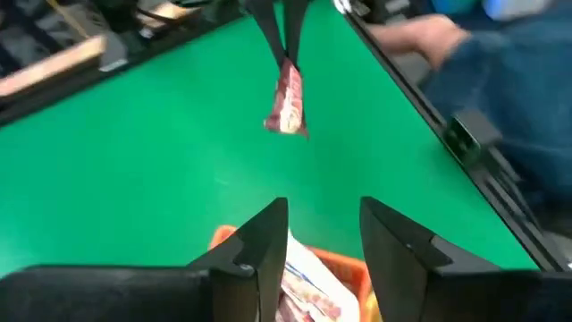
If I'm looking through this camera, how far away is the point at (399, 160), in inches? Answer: 13.6 inches, roughly.
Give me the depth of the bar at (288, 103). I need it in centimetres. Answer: Depth: 26.0 centimetres.
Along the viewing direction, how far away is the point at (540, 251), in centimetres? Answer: About 26.7 centimetres.
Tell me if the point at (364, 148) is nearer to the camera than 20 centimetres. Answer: no
